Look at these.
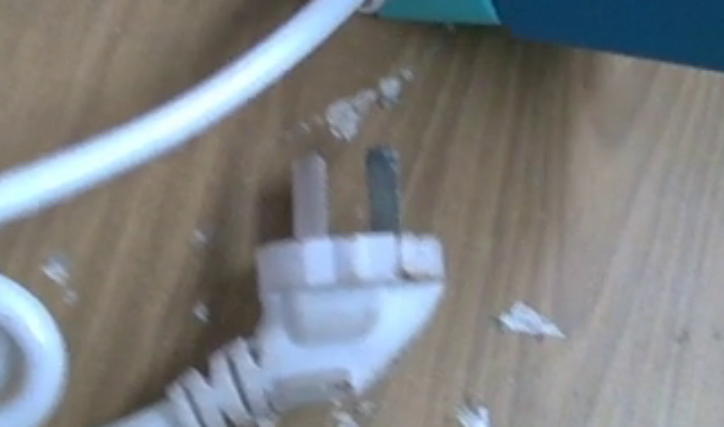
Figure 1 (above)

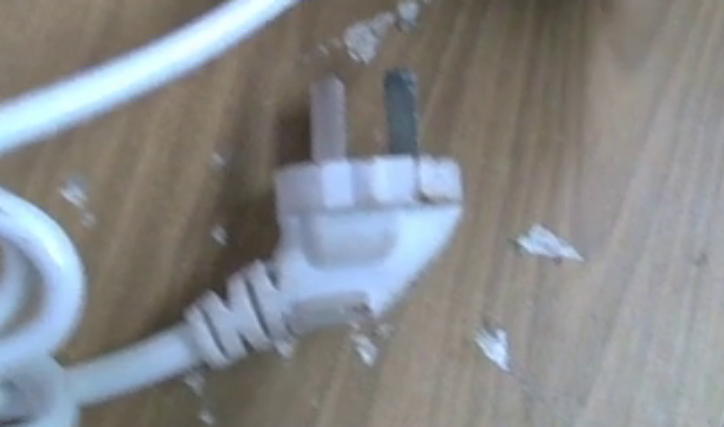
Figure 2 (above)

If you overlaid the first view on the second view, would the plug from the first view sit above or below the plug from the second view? below
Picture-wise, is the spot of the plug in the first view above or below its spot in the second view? below
